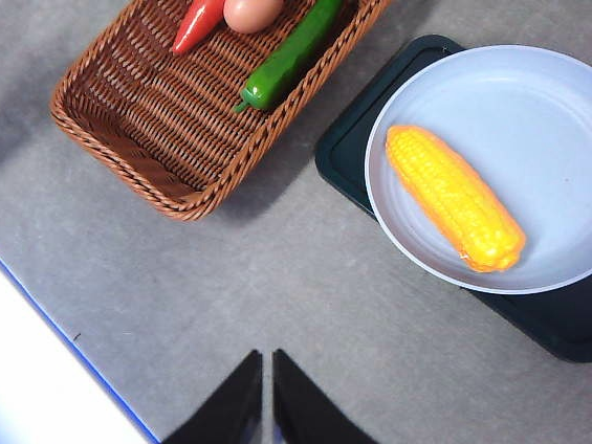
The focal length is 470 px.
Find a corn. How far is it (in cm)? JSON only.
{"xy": [462, 206], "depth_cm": 33.2}
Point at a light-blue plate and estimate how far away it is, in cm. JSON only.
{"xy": [509, 105], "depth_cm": 38.7}
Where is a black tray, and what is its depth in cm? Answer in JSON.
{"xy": [553, 318], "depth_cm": 34.4}
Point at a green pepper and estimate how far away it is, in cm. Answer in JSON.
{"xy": [273, 78], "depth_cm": 39.7}
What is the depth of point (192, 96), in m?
0.45
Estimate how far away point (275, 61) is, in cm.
40.4
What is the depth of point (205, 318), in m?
0.40
